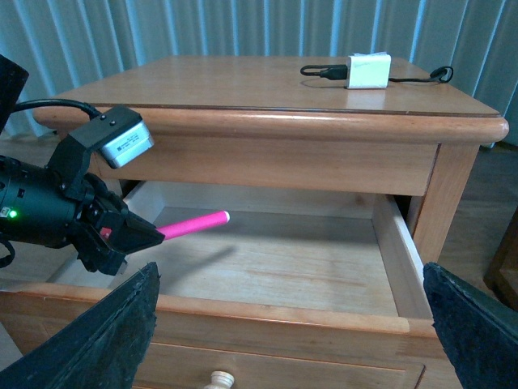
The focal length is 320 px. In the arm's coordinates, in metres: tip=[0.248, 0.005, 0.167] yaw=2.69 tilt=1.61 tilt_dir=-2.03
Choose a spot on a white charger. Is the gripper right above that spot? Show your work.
White charger: at (368, 70)
Where the gripper would land: below the picture
Offset right in the picture ≈ 0.116 m
Offset up in the picture ≈ 0.309 m
Picture right, in the arm's axes = (cos(yaw), sin(yaw)) = (cos(2.69), sin(2.69)) = (-0.900, 0.436)
Picture up, in the arm's axes = (-sin(yaw), cos(yaw)) = (-0.436, -0.900)
Move = offset right * picture right + offset up * picture up = 0.116 * (-0.900, 0.436) + 0.309 * (-0.436, -0.900) = (-0.239, -0.228) m
Goal = tip + move = (0.248, 0.005) + (-0.239, -0.228) = (0.009, -0.223) m
Length of the move = sqrt((-0.239)^2 + (-0.228)^2) = 0.330 m
Lined up (within 0.02 m)? 0.330 >= 0.02, so no
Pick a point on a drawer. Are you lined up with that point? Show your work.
Drawer: at (267, 321)
Where the gripper would land: below the picture
Offset right in the picture ≈ -0.006 m
Offset up in the picture ≈ 0.076 m
Picture right, in the arm's axes = (cos(yaw), sin(yaw)) = (cos(2.69), sin(2.69)) = (-0.900, 0.436)
Picture up, in the arm's axes = (-sin(yaw), cos(yaw)) = (-0.436, -0.900)
Move = offset right * picture right + offset up * picture up = -0.006 * (-0.900, 0.436) + 0.076 * (-0.436, -0.900) = (-0.028, -0.071) m
Goal = tip + move = (0.248, 0.005) + (-0.028, -0.071) = (0.220, -0.066) m
Length of the move = sqrt((-0.028)^2 + (-0.071)^2) = 0.076 m
Lined up (within 0.02 m)? 0.076 >= 0.02, so no
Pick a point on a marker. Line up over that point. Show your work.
Marker: at (195, 224)
Where the gripper would land: below the picture
Offset right in the picture ≈ -0.076 m
Offset up in the picture ≈ 0.200 m
Picture right, in the arm's axes = (cos(yaw), sin(yaw)) = (cos(2.69), sin(2.69)) = (-0.900, 0.436)
Picture up, in the arm's axes = (-sin(yaw), cos(yaw)) = (-0.436, -0.900)
Move = offset right * picture right + offset up * picture up = -0.076 * (-0.900, 0.436) + 0.200 * (-0.436, -0.900) = (-0.019, -0.213) m
Goal = tip + move = (0.248, 0.005) + (-0.019, -0.213) = (0.229, -0.208) m
Length of the move = sqrt((-0.019)^2 + (-0.213)^2) = 0.214 m
Lined up to begin with (within 0.02 m)? 0.214 >= 0.02, so no
